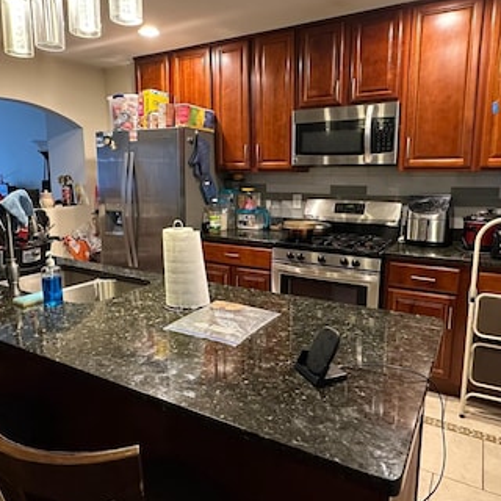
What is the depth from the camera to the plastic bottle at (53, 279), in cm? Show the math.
Edge pixels: (48, 251), (52, 307)
Actual span across the view: about 21.3 cm
Span in the image = sqrt((52 - 48)^2 + (307 - 251)^2) = 56 px
Focal length: about 420 px
Distance from the camera = focal length * actual span / span in the image = 420 * 21.3 / 56 = 159.8 cm
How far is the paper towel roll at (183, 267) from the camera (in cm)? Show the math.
Edge pixels: (181, 225), (188, 309)
Actual span across the view: about 30.9 cm
Span in the image = sqrt((188 - 181)^2 + (309 - 225)^2) = 84 px
Distance from the camera = focal length * actual span / span in the image = 420 * 30.9 / 84 = 154.5 cm
